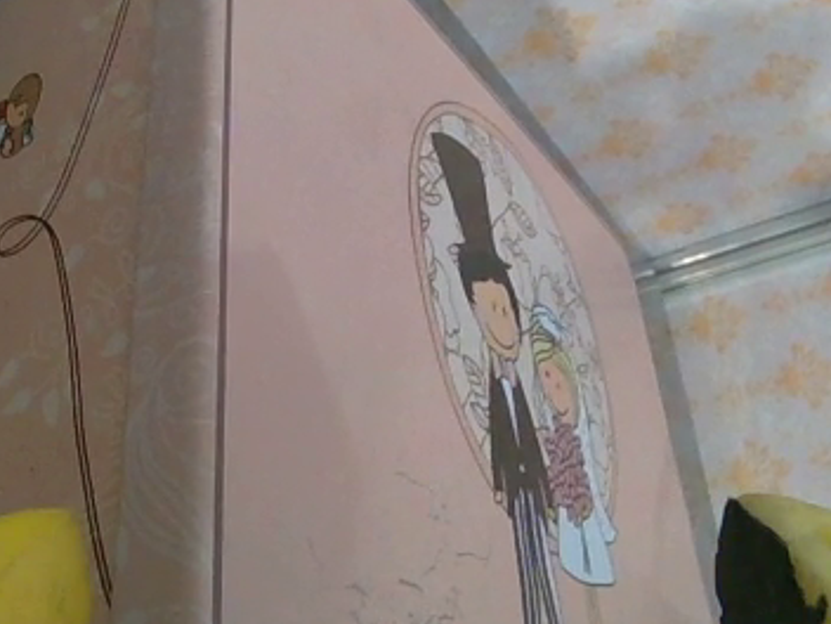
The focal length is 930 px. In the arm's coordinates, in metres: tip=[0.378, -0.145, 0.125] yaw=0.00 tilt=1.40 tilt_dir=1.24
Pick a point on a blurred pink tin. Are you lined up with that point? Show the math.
Blurred pink tin: at (367, 346)
Spot straight below the gripper: (214, 592)
Offset right in the image ≈ 0.027 m
Offset up in the image ≈ 0.048 m
Image right, in the arm's axes = (cos(yaw), sin(yaw)) = (cos(0.00), sin(0.00)) = (1.000, 0.000)
Image up, in the arm's axes = (-sin(yaw), cos(yaw)) = (0.000, 1.000)
Move = offset right * image right + offset up * image up = 0.027 * (1.000, 0.000) + 0.048 * (0.000, 1.000) = (0.027, 0.048) m
New position = tip + move = (0.378, -0.145) + (0.027, 0.048) = (0.405, -0.097) m
Distance to move = sqrt(0.027^2 + 0.048^2) = 0.055 m
Lined up (within 0.02 m)? 0.055 >= 0.02, so no
